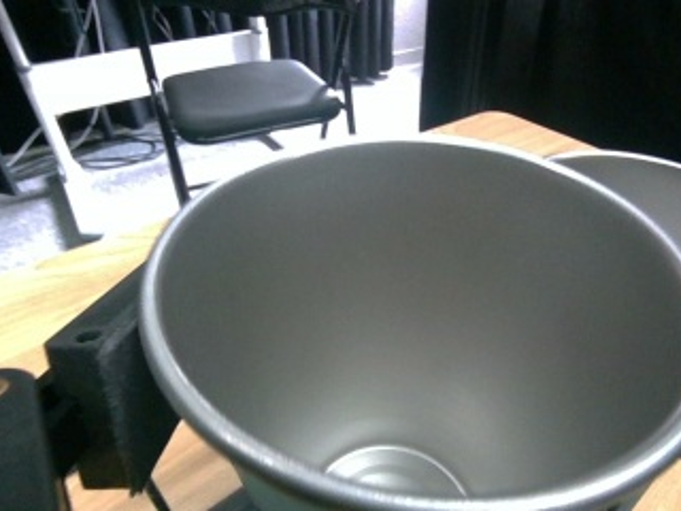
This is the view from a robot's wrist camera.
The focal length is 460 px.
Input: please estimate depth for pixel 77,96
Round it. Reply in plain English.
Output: Looks like 1.5 meters.
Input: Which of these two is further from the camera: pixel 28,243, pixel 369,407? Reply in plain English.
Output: I think pixel 28,243.
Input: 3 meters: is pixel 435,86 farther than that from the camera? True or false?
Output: false
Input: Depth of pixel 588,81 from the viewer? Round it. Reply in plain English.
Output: Estimated at 1.2 meters.
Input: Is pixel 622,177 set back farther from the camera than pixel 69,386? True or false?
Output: true
